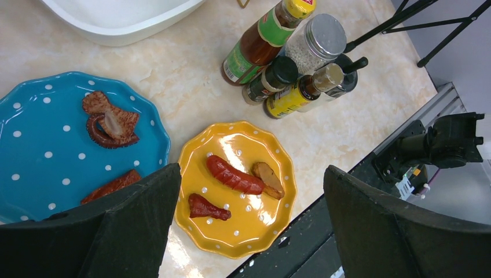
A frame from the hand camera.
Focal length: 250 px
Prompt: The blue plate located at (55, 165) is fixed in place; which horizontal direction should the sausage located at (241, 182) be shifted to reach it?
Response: Left

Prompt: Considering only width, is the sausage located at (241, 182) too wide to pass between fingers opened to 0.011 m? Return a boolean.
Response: True

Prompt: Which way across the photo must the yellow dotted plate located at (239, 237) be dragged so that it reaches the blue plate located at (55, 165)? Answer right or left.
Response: Left

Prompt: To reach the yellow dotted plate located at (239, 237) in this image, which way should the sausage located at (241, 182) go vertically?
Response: Down

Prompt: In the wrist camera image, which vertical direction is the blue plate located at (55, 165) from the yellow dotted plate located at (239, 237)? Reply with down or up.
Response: Up

